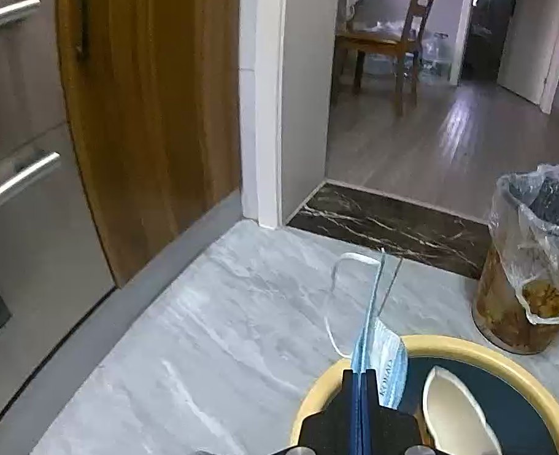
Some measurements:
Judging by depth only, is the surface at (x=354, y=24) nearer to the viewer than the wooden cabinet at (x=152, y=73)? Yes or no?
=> no
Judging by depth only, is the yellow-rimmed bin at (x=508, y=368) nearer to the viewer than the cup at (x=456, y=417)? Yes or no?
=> no
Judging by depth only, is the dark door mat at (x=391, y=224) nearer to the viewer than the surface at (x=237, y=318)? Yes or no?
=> no
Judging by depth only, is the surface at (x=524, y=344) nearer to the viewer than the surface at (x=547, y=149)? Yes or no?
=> yes
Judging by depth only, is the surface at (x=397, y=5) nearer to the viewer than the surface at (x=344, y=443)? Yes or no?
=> no
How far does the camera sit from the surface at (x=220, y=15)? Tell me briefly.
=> Estimated at 69.5 centimeters.
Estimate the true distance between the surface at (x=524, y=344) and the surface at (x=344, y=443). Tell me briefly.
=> Looks like 68.8 centimeters.
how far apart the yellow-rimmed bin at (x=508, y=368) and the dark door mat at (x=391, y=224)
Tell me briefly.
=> Approximately 71.8 centimeters.
